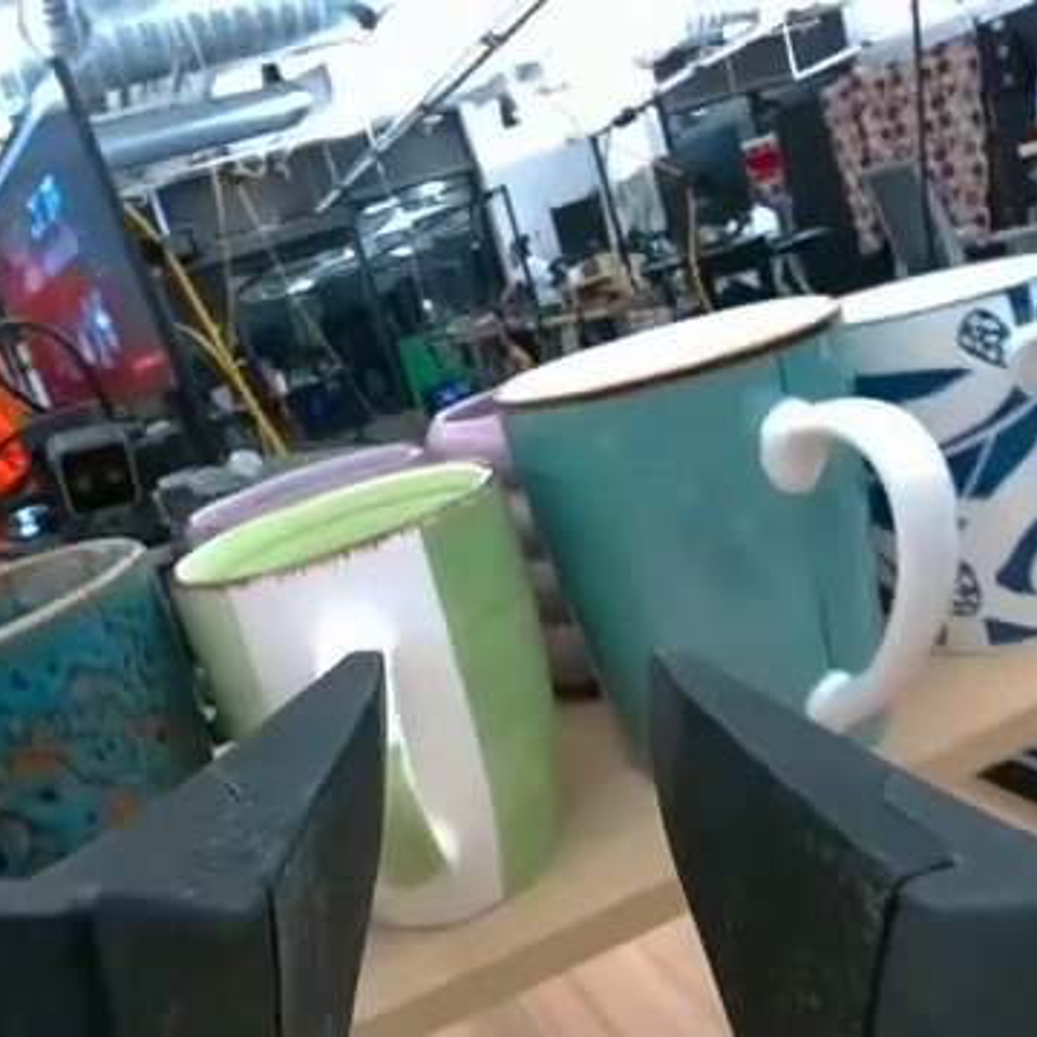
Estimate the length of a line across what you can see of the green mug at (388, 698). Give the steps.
Real size ≈ 12.6 cm
Edges: (321, 495), (463, 921)
Apparent size = √((463 − 321)² + (921 − 495)²) = 449 px
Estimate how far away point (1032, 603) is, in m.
0.279
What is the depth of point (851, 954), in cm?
6.5
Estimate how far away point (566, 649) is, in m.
0.331
